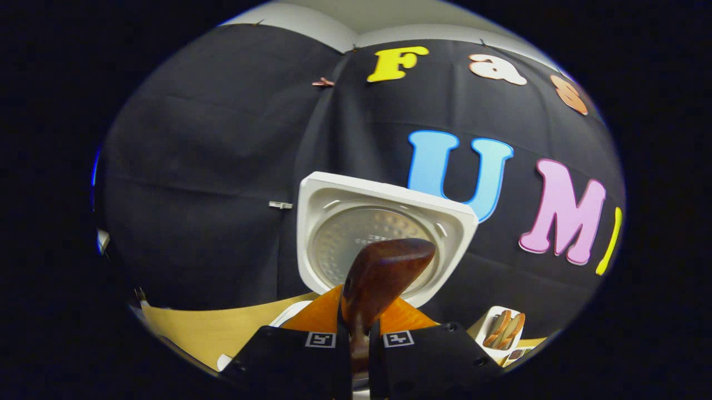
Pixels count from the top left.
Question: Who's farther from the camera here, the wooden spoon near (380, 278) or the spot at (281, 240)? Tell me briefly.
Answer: The spot at (281, 240), by depth.

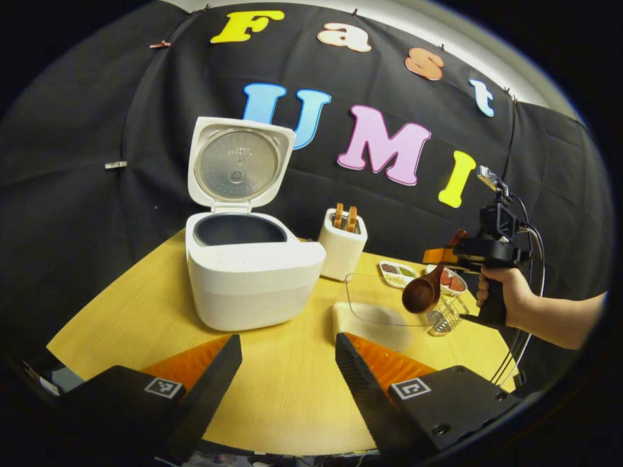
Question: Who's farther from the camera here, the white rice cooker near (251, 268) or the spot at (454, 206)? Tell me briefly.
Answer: The spot at (454, 206), by depth.

